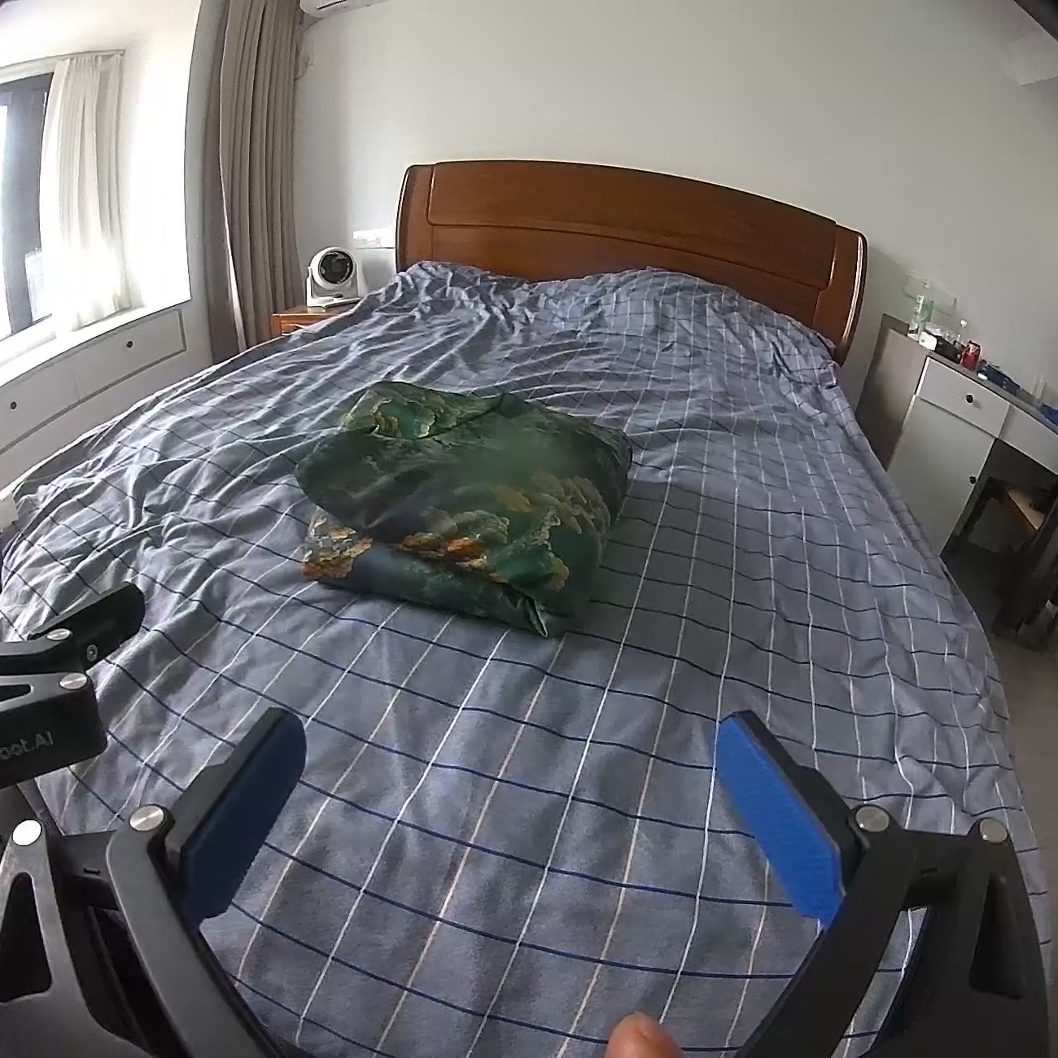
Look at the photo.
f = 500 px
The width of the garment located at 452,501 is 279 mm.
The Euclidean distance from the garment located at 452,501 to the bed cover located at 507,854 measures 276 mm.
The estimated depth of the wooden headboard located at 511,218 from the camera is 1622 mm.
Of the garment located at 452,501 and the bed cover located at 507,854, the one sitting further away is the garment.
